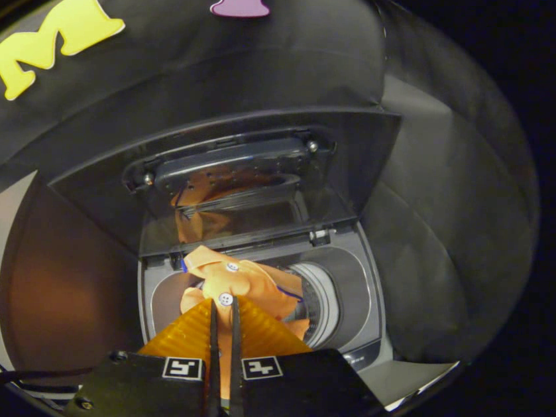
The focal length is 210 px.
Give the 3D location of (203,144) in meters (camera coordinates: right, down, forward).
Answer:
(-0.056, -0.059, 0.153)

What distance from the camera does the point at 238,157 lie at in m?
0.16

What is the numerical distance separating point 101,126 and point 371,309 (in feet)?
2.30

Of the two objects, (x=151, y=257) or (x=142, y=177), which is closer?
(x=142, y=177)

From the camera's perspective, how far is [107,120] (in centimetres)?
34.7

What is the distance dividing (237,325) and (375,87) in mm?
624

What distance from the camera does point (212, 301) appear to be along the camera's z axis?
0.399 feet

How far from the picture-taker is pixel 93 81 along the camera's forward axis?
0.23 meters

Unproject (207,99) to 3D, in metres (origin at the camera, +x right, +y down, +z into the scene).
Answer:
(-0.156, -0.315, 0.447)

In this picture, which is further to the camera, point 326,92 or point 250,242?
point 326,92

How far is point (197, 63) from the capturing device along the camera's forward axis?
1.118ft

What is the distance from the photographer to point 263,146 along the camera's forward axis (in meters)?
0.17

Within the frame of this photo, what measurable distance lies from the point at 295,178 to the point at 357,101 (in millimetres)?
466

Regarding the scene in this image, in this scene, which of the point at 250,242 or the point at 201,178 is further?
the point at 250,242

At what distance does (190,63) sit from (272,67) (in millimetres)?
202

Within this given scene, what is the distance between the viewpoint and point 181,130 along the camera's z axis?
0.14 meters

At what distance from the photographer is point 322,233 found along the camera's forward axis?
12.19 inches

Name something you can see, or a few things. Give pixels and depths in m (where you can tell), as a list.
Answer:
- orange garment [240,282]
- small grey top-loading washing machine [360,292]: 0.289 m
